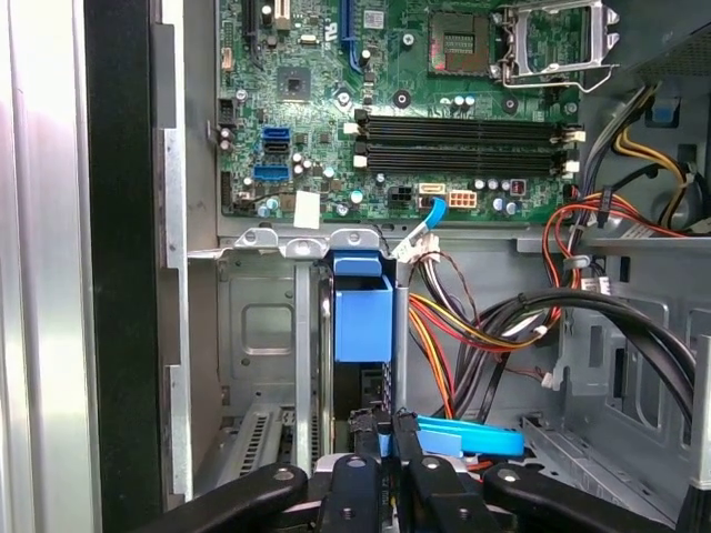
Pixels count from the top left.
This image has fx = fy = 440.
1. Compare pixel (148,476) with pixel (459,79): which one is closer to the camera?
pixel (148,476)
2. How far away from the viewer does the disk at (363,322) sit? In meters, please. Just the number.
0.159
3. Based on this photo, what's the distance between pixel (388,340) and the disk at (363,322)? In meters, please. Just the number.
0.011
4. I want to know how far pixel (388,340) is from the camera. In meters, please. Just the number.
0.160
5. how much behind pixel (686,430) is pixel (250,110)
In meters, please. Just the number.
0.070
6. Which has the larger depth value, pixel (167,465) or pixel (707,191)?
pixel (707,191)
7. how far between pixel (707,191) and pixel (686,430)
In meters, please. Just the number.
0.198
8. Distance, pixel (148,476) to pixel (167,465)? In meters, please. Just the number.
0.006
